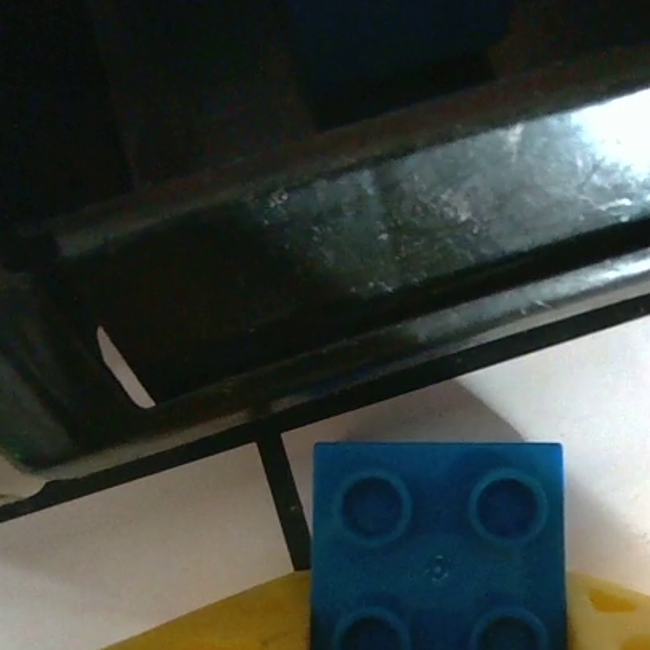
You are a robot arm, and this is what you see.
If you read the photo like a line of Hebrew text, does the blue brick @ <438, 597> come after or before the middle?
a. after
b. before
b
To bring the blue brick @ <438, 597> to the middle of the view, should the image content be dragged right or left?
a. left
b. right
a
